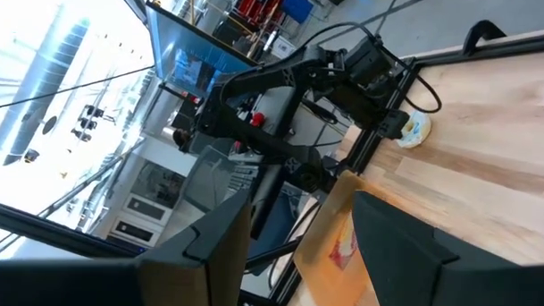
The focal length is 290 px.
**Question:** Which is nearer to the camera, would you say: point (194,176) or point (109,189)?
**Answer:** Point (194,176).

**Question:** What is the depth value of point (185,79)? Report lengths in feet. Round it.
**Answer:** Roughly 4 ft.

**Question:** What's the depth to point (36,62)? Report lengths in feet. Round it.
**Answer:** Around 10 ft.

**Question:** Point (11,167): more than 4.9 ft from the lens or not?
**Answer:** yes

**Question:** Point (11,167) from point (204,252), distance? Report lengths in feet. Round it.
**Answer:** It's about 14 ft.

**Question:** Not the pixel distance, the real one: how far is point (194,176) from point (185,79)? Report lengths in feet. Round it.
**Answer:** About 3 ft apart.

